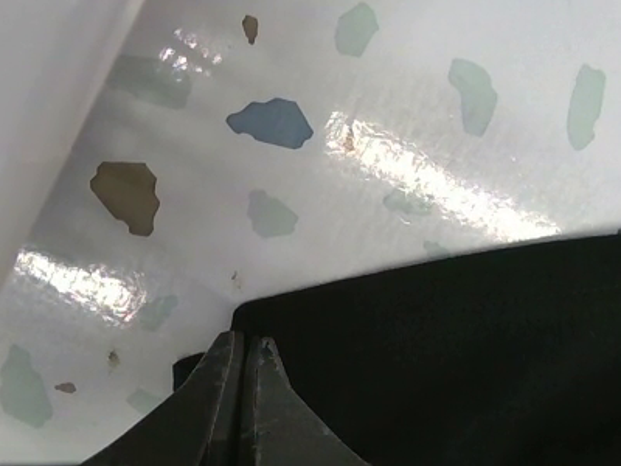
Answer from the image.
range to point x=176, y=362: 0.153 m
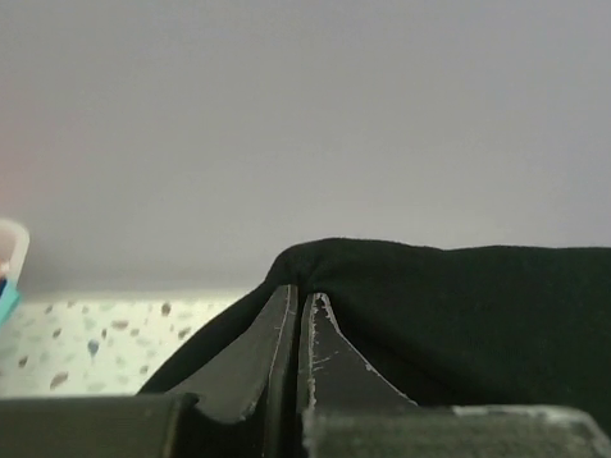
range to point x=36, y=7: 0.466 m
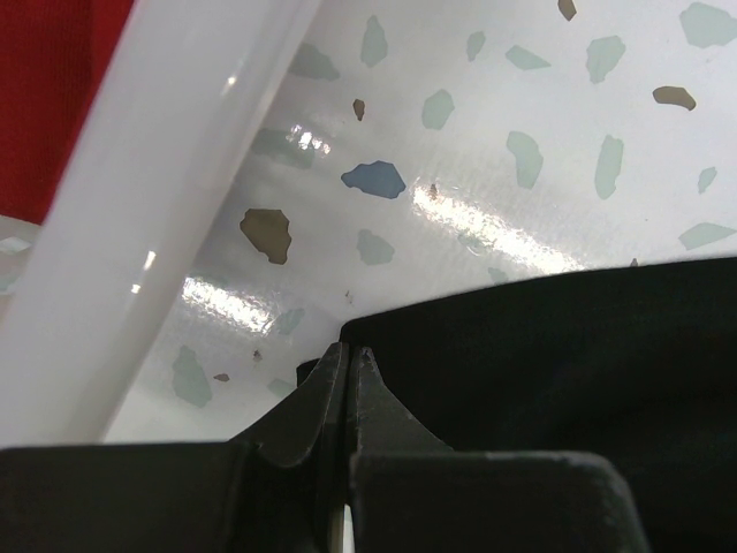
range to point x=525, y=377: 0.155 m
